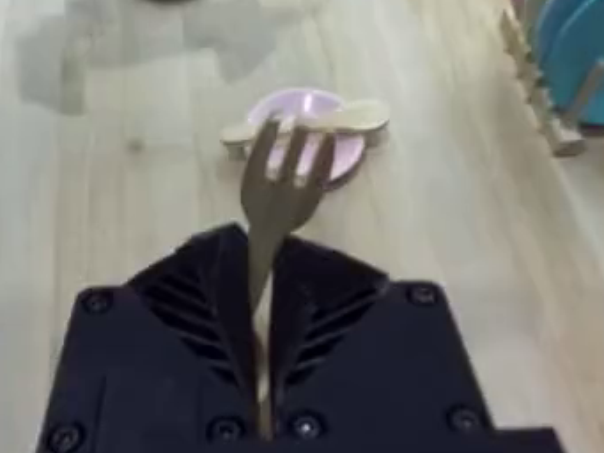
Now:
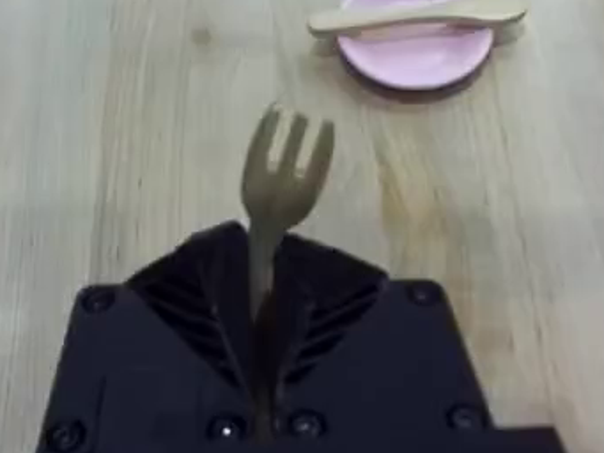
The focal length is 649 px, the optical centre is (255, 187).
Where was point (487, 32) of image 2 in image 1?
[360, 138]
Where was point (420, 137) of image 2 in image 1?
[313, 223]
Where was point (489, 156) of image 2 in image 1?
[367, 235]
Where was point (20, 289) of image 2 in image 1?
out of view
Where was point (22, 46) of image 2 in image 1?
out of view
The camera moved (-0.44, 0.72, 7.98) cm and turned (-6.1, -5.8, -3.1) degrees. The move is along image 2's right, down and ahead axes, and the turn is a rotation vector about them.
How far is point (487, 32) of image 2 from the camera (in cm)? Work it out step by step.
In image 1: (360, 138)
Lens distortion: small
Corrected for the turn = (360, 138) rotated by (6.1, 5.8, 3.1) degrees = (435, 74)
Parallax in x = 435 − 487 = -52 px
Pixels from centre = 435 − 255 = 180 px
Depth = (focal length × move right − pixels from centre × move ahead) / parallax = (649 × (-0.44) − 180 × 7.98) / (-52) = (-285.56 − 1436.4) / (-52) = -1721.96 / (-52) = 33.1 cm
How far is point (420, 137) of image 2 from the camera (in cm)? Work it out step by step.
In image 1: (313, 223)
Lens distortion: small
Corrected for the turn = (313, 223) rotated by (6.1, 5.8, 3.1) degrees = (380, 159)
Parallax in x = 380 − 420 = -40 px
Pixels from centre = 380 − 255 = 125 px
Depth = (focal length × move right − pixels from centre × move ahead) / parallax = (649 × (-0.44) − 125 × 7.98) / (-40) = (-285.56 − 997.5) / (-40) = -1283.06 / (-40) = 32.1 cm
